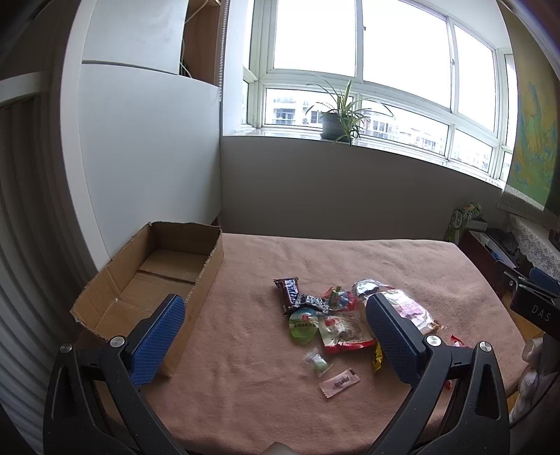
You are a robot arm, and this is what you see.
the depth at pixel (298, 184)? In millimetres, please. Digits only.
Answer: 820
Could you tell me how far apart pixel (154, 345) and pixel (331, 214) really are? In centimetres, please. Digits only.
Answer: 84.9
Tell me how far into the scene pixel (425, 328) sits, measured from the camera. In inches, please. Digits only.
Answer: 8.1
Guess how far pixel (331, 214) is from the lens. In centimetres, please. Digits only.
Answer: 86.4
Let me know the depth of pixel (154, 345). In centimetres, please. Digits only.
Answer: 7.2
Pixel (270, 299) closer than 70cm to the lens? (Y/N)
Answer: Y
